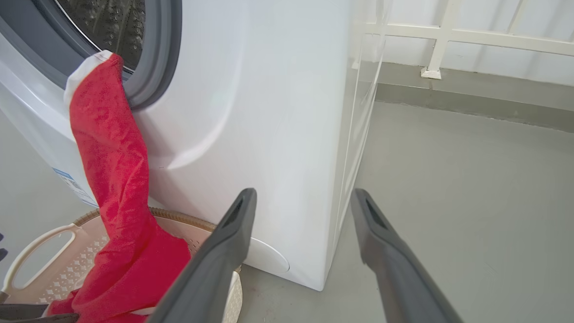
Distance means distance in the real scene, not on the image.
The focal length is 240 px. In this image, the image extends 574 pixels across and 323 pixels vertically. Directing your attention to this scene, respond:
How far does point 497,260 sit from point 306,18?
1.847 ft

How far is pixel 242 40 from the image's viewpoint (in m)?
0.19

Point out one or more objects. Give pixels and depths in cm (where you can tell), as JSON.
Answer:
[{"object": "basket", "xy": [38, 254]}, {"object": "grey gasket", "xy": [160, 45], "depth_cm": 22.3}, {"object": "steel drum", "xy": [106, 15], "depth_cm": 50.5}, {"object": "white railing", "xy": [471, 35], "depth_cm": 82.7}]

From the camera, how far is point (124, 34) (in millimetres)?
530

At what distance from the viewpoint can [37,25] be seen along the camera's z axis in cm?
32.4

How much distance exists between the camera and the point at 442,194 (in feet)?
1.87

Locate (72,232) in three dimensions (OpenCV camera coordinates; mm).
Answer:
(-338, 111, 369)

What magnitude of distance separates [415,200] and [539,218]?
10.80 inches

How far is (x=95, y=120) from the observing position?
0.921 ft

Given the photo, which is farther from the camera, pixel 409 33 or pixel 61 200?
pixel 409 33

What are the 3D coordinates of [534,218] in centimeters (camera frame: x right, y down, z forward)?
(56.3, 12.8, 49.8)

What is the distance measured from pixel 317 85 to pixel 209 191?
0.21 m

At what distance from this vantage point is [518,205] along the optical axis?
52.8cm

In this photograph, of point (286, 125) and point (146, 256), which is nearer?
point (286, 125)

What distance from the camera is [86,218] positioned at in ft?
1.25

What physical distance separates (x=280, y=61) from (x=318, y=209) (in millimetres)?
151

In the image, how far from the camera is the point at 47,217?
22.97 inches

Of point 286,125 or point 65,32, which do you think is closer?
point 286,125
